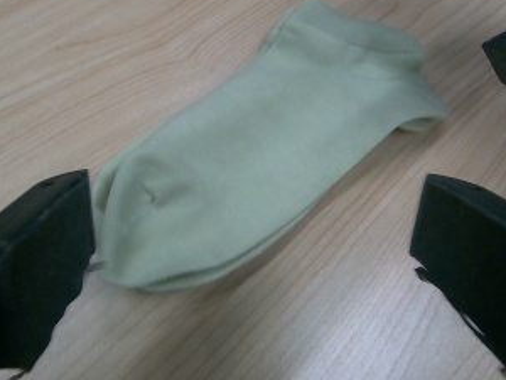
Q1. Tell me how wide the pale green sock at 215,183 is. (in centimeters)
A1. Maybe 7.1 cm.

Q2. Quick one: depth of the pale green sock at 215,183? (in centimeters)
A2. 16.0 cm.

